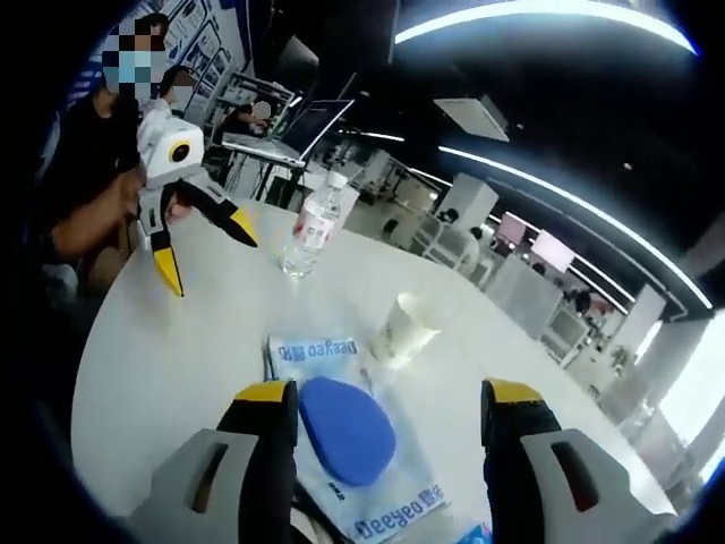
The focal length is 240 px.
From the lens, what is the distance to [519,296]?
1.299 metres

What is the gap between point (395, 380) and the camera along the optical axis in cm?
28.7

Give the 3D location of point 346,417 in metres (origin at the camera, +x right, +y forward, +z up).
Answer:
(-0.036, 0.181, -0.123)

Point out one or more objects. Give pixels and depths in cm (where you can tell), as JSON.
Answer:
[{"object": "water bottle", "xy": [312, 232]}, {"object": "round white table", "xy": [170, 351]}, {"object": "paper cup", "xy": [406, 328], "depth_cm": 27.4}, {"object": "wipes pack", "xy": [341, 425], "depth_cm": 17.3}]

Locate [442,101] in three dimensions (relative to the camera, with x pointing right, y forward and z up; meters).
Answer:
(0.811, 2.781, 2.561)

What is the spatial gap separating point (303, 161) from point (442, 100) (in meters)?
3.259

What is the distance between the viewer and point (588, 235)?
12.452 ft

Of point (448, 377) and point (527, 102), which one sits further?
point (527, 102)

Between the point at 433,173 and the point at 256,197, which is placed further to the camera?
the point at 433,173

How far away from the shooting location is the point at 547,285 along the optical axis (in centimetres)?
124.2

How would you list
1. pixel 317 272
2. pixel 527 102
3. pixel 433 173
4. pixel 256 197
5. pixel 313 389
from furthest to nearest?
pixel 433 173 > pixel 527 102 > pixel 256 197 > pixel 317 272 > pixel 313 389

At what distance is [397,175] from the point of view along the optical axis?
4.949 metres

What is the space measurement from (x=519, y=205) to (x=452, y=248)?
3010mm

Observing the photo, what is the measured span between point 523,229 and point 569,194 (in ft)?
3.850

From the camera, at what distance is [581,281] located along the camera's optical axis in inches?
161.93

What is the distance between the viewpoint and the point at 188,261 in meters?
0.247

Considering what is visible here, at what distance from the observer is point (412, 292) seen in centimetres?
59.1

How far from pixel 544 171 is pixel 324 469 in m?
4.600
